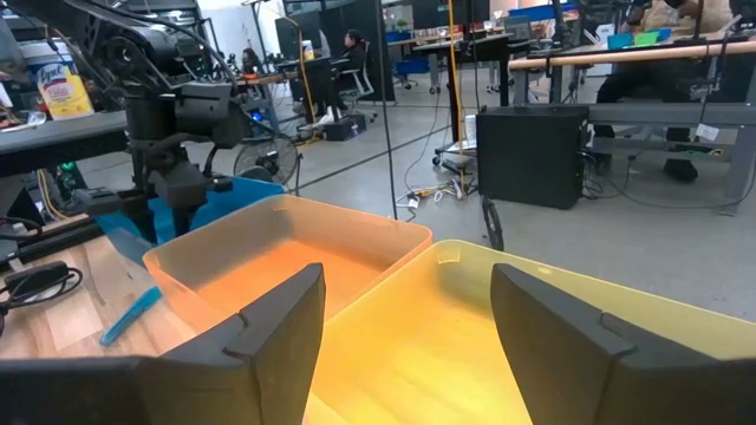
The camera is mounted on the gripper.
[request] Fill the blank with right or left so the sentence is incorrect for the camera view: 'The gripper is not to the ___ of the blue marker located at (x=148, y=299).'
[reply] right
[request] To place a caption next to the blue marker located at (x=148, y=299) inside the gap between the blue marker located at (x=148, y=299) and the gripper, should it sit to the right or left of the blue marker located at (x=148, y=299)?
[reply] right
